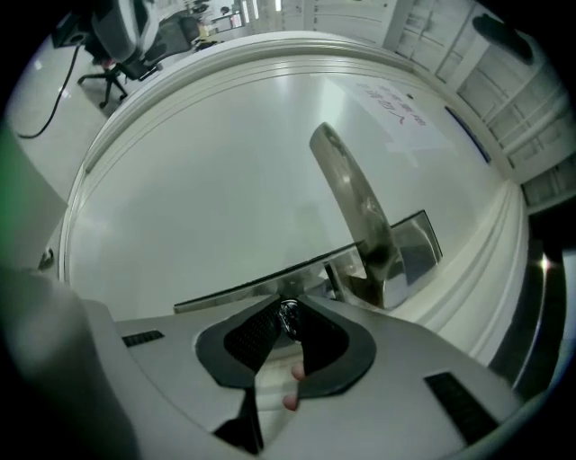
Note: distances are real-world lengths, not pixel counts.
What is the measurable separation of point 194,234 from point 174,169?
13.0 cm

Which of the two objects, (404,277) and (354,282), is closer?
(404,277)

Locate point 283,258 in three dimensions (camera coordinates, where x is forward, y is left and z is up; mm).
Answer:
(131, 6, -30)

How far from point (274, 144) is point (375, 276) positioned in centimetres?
19.0

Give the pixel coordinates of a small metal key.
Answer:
(289, 317)

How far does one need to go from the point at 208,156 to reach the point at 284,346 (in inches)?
10.02

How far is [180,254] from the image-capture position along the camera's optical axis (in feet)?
0.44

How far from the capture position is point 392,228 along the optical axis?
131mm

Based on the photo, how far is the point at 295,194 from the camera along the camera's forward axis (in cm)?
14.9

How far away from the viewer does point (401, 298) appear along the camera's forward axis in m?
0.06

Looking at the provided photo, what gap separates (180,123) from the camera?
0.21 m

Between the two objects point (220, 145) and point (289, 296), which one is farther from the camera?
point (220, 145)

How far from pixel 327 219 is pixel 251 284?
0.10 meters

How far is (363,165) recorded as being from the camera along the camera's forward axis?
0.16m

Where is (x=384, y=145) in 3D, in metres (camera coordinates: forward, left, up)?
(0.167, -0.149, 0.130)

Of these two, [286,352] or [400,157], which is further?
[400,157]

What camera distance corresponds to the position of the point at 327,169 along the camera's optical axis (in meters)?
0.09

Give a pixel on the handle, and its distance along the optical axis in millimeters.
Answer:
(355, 202), 75 millimeters

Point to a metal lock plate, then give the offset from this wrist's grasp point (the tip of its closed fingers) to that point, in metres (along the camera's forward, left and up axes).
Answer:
(409, 248), offset (0.018, -0.144, 0.030)

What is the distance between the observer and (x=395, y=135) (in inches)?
6.85
